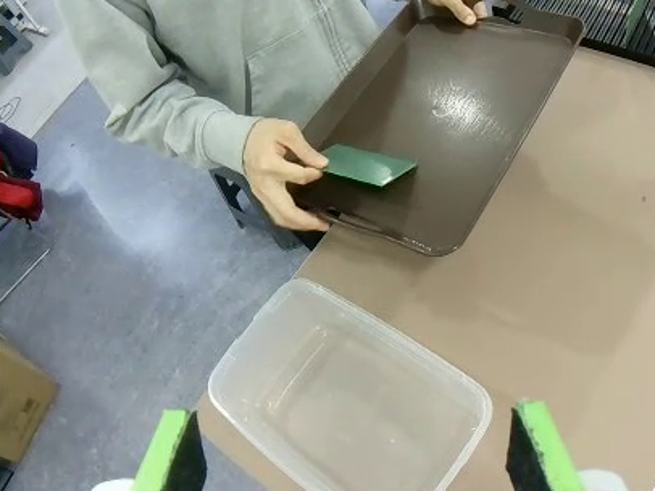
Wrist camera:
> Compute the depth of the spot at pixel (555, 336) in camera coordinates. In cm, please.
About 71.3 centimetres.
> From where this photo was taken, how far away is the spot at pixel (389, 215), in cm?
About 67.7 centimetres.
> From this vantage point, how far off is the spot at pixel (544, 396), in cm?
About 67.9 centimetres.
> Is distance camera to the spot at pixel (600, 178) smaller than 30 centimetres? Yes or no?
No.
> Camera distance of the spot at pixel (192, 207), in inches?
About 91.7 inches.
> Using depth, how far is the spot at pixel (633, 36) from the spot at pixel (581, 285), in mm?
About 503 millimetres.
